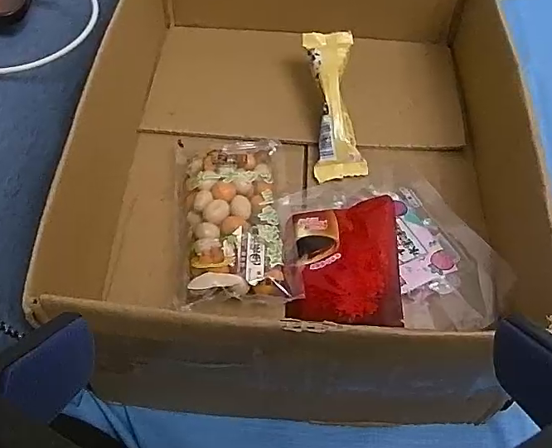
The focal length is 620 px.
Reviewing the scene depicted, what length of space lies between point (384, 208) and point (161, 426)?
0.202 metres

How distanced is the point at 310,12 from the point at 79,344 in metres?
0.450

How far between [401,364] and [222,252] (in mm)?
135

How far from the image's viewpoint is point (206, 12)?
0.528 metres

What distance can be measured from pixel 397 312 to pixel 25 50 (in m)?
0.285

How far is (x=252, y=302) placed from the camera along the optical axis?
15.04 inches

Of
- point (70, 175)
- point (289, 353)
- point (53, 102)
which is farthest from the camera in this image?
point (53, 102)

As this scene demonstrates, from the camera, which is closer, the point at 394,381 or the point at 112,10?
the point at 394,381

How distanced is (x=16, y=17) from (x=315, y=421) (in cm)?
32.2

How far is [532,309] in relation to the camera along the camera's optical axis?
32.3 centimetres

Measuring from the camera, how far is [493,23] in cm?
42.0

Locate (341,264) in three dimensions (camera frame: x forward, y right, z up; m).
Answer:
(0.382, 0.040, -0.025)

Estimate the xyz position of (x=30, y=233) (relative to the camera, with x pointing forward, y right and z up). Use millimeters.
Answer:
(349, -147, -8)

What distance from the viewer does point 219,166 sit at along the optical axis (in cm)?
43.2

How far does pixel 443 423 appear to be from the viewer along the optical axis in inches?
14.88

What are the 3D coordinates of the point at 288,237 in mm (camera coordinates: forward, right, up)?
(412, 8, -9)

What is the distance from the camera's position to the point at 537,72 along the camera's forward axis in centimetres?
55.2

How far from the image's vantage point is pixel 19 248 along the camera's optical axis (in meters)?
0.339

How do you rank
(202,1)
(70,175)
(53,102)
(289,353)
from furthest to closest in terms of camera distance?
(202,1) > (53,102) > (70,175) > (289,353)

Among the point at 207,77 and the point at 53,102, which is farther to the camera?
the point at 207,77

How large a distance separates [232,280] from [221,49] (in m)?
0.241

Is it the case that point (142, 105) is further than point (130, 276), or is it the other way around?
point (142, 105)

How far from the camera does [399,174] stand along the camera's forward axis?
1.485ft
